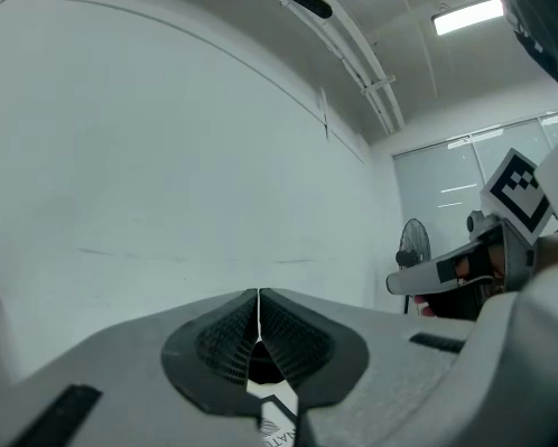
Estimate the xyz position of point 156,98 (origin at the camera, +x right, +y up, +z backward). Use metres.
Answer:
(-0.435, 0.455, -0.416)

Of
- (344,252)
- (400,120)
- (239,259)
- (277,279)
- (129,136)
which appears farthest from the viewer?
(400,120)

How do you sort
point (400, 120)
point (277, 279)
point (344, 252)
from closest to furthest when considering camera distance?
point (277, 279)
point (344, 252)
point (400, 120)

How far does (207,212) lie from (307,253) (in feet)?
2.006

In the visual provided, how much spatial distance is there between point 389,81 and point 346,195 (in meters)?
1.304

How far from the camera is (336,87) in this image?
1777 mm

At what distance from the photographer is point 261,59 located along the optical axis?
2.804 ft

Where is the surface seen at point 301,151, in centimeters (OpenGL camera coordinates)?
(15.1, 44.4, -100.2)

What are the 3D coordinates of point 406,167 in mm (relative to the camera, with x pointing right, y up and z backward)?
(1703, 693, -1940)

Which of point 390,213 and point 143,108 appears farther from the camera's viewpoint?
point 390,213

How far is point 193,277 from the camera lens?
518 millimetres

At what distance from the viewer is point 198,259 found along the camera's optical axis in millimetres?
535

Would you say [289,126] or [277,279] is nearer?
[277,279]

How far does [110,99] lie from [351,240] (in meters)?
1.694

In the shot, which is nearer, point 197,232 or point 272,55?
point 197,232

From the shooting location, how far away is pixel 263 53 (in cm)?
88.4

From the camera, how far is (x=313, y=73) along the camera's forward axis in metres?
1.376

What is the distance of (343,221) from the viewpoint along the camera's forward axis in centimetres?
131.9

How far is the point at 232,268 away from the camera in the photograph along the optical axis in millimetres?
627

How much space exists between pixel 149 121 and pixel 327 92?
1.852m

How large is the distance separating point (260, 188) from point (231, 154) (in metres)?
0.201

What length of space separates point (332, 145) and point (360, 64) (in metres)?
0.879

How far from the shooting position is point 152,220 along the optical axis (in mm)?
432
